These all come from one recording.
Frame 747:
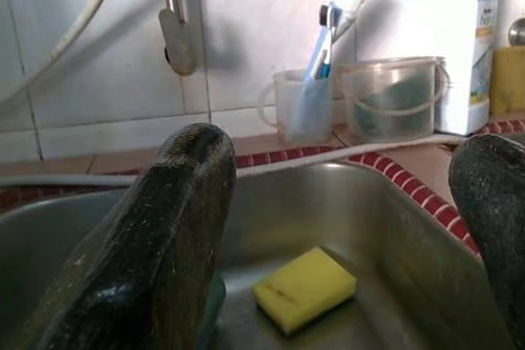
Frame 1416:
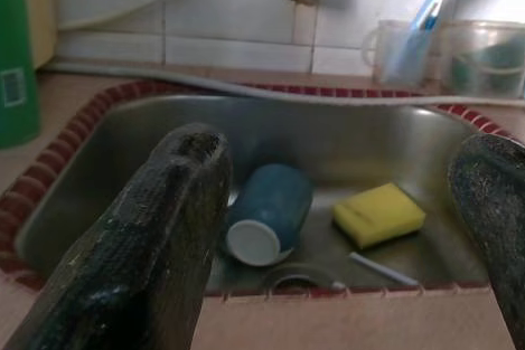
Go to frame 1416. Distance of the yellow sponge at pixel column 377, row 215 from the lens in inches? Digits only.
20.5

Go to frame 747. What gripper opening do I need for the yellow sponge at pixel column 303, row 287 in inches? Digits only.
3.8

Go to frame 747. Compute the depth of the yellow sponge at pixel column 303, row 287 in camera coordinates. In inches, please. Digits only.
18.4

